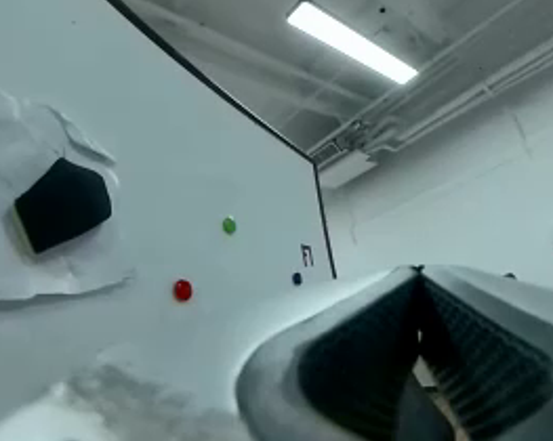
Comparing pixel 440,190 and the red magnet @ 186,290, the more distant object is pixel 440,190.
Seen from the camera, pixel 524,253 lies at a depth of 8 ft.
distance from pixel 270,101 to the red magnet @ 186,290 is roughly 11 ft
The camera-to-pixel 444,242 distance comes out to 11 ft.
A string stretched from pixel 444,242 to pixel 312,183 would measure 9 ft.
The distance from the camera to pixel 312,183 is 3 ft.
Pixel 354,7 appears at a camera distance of 8 ft.
